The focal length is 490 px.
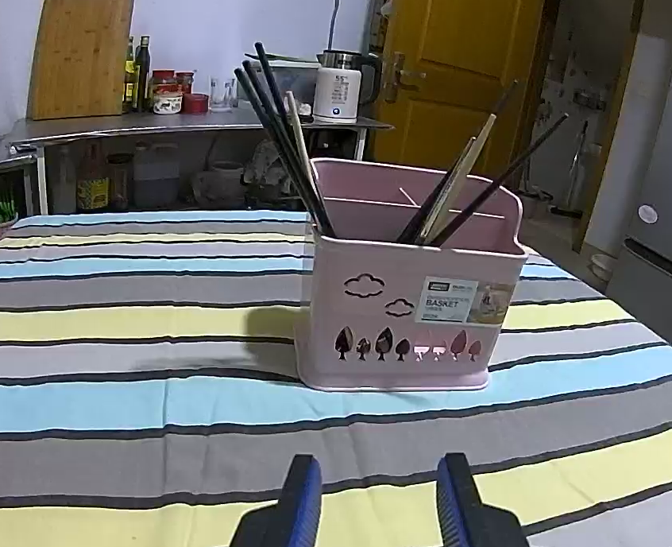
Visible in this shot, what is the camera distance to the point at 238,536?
0.280 feet

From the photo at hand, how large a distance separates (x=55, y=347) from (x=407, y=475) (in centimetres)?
27.4

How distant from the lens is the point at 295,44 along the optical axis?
177.0 cm

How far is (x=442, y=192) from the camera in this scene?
32.0 cm

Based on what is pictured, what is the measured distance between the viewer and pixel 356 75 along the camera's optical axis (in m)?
1.467

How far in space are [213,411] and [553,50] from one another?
400.6cm

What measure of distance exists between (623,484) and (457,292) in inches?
6.97

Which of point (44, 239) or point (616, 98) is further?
point (616, 98)

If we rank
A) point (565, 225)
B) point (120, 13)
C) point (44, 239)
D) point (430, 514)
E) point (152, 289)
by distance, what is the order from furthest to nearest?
point (565, 225)
point (120, 13)
point (44, 239)
point (152, 289)
point (430, 514)

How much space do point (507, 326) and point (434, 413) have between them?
164mm

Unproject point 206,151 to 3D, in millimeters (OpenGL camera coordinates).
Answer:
(-477, 457, -1730)

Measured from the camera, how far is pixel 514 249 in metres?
0.334

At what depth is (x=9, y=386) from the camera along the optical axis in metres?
0.282

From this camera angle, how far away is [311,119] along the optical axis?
4.844ft

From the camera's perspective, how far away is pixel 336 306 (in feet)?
1.029

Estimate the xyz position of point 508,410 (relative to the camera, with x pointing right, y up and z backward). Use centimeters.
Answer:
(12.5, -9.7, -32.8)

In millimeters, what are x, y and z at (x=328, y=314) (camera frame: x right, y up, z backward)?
(-5, -26, -315)

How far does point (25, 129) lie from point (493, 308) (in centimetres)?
139.3

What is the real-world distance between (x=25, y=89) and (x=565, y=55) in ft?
12.244

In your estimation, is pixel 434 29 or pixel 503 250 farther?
pixel 434 29

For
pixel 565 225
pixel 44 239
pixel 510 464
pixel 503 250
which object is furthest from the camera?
pixel 565 225

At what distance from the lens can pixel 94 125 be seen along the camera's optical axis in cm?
122.8

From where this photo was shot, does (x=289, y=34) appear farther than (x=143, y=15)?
Yes
